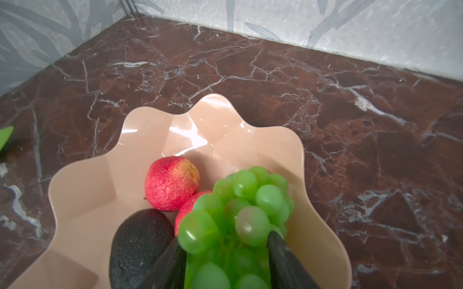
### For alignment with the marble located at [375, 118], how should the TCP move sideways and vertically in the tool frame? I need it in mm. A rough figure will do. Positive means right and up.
(213, 16)

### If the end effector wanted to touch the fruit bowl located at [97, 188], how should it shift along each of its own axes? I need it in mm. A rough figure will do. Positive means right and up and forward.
(-137, -31, 78)

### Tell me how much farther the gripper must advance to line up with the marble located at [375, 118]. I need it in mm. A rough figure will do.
156

